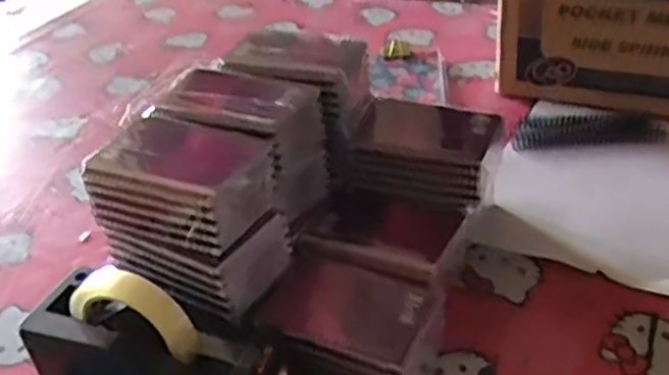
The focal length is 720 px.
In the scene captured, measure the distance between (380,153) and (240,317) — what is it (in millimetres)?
210

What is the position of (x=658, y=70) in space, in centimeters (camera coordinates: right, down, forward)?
(38.0, -13.7, 84.1)

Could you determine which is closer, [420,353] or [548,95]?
[420,353]

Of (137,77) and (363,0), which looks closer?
(137,77)

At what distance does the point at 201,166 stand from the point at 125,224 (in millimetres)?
78

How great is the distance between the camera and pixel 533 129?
2.808 ft

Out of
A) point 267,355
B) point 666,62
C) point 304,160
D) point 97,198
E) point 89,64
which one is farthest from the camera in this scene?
point 89,64

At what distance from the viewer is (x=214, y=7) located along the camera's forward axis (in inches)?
52.80

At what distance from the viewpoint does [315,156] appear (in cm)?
66.8

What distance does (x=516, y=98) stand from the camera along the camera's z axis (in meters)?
0.928

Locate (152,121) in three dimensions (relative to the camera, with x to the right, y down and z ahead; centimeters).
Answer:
(-15.7, -5.7, 61.9)

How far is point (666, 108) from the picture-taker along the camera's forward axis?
846 millimetres

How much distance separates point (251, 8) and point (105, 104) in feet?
1.289

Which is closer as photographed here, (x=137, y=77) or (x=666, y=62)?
(x=666, y=62)

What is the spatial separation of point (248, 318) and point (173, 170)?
0.134m

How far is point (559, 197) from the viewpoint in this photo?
2.444 feet

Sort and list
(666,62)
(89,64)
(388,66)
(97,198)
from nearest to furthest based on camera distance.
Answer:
(97,198), (666,62), (388,66), (89,64)

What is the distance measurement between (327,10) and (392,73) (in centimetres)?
33.3

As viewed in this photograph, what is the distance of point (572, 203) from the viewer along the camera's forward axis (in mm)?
738

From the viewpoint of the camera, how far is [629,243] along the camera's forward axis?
68.6 centimetres

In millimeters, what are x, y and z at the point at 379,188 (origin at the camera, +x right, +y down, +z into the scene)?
(43, 0, 681)

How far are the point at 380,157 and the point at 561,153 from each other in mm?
258

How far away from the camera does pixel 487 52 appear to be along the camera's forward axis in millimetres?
1112
